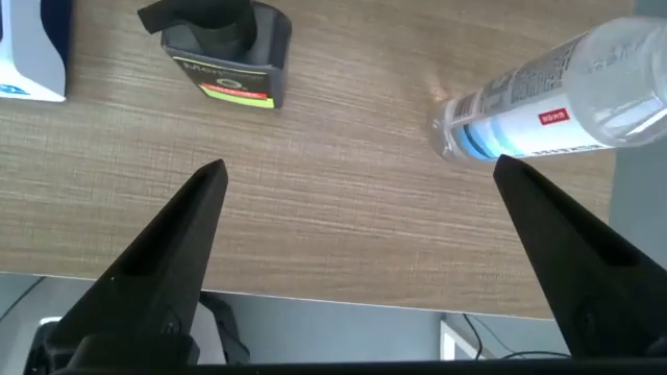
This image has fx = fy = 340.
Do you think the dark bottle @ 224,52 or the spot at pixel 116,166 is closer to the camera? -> The nearer one is the dark bottle @ 224,52.
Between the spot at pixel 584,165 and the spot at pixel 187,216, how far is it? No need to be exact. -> Roughly 36 cm.
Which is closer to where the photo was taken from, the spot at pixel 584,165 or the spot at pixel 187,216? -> The spot at pixel 187,216 is nearer.
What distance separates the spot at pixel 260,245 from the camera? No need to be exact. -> Depth: 28 cm.
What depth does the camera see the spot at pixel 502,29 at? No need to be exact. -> Its depth is about 31 cm.
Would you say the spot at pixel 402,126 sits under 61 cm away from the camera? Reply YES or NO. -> YES.
